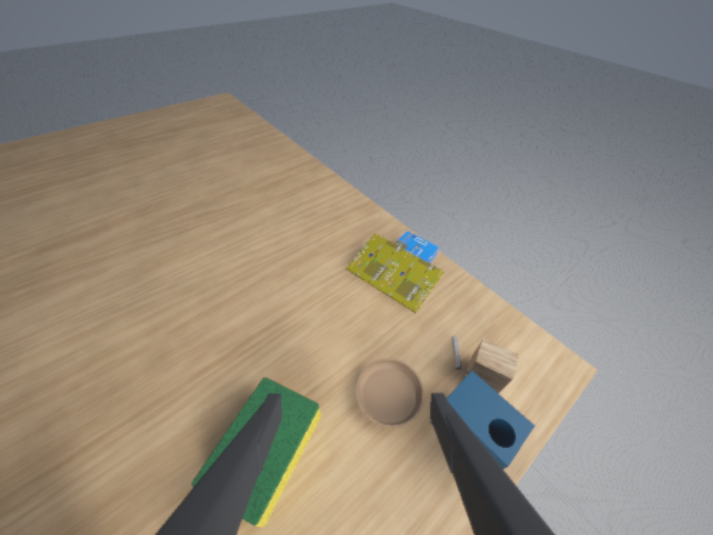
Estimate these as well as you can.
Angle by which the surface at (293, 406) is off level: 0°
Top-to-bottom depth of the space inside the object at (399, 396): 11 millimeters
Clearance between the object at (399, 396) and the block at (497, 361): 56 millimeters
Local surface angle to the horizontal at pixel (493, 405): 0°
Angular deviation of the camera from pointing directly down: 41°
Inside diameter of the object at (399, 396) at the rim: 73 millimeters
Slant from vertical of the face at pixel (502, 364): 89°
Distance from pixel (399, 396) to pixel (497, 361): 118 millimeters
